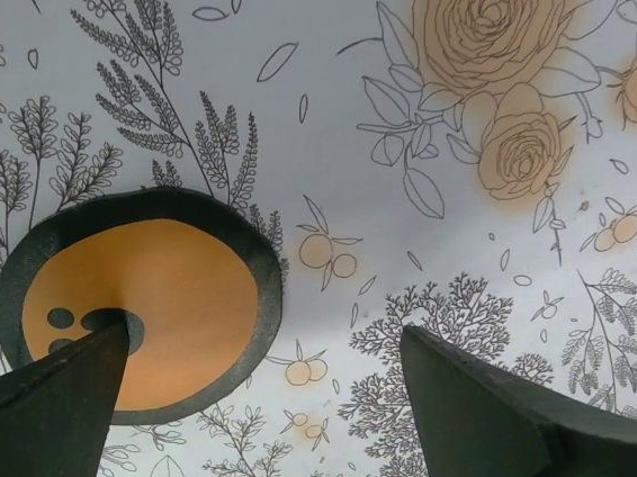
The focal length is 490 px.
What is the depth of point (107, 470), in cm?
18.2
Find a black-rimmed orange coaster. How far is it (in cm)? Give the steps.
Location: (151, 258)
Endpoints: (27, 234), (258, 364)
Apparent size = sqrt((258 - 27)^2 + (364 - 234)^2) = 265 px
Actual size: about 8.2 cm
Distance = focal length * actual size / apparent size = 490 * 8.2 / 265 = 15.2 cm
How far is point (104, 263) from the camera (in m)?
0.140
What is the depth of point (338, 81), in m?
0.126
